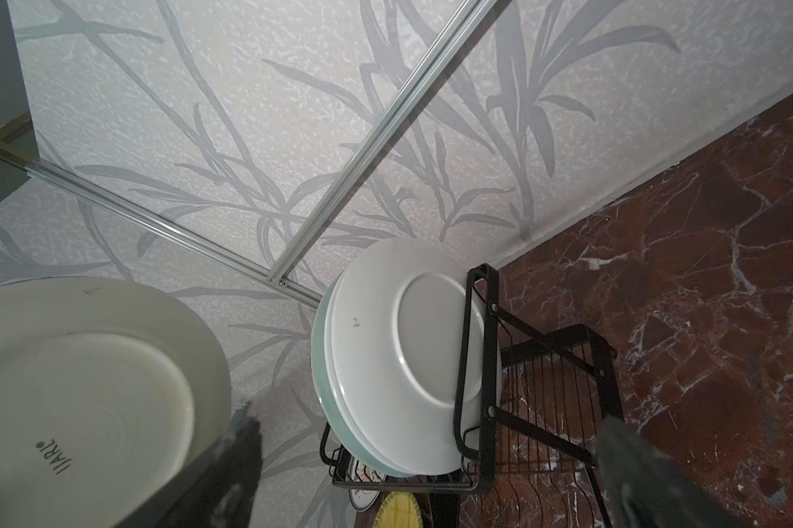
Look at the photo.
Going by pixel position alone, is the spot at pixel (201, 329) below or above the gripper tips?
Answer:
above
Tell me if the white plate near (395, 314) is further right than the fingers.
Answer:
nope
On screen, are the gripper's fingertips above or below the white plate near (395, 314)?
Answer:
below
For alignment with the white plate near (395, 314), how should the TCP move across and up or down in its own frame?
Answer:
left: 0.027 metres; down: 0.085 metres
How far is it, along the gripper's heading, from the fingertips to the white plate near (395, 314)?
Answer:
about 0.158 metres
